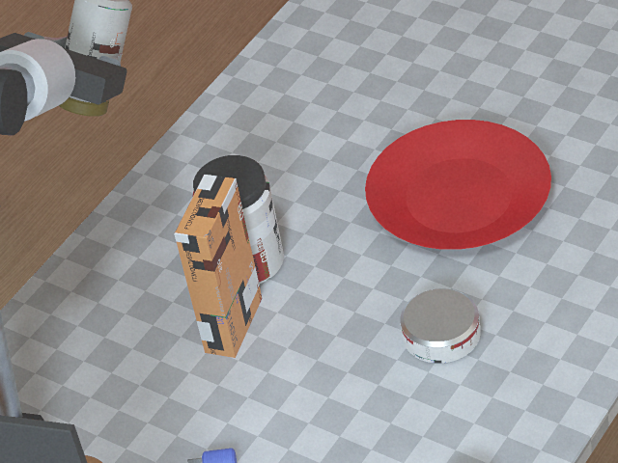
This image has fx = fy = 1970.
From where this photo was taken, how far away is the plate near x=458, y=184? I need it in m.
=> 2.30 meters
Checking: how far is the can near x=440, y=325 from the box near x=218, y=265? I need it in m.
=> 0.25 meters
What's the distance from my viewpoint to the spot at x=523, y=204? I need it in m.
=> 2.25 meters
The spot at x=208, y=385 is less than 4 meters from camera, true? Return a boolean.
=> true
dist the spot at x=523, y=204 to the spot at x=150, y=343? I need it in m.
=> 0.45 meters
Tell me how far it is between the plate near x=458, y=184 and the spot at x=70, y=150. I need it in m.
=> 1.60 meters
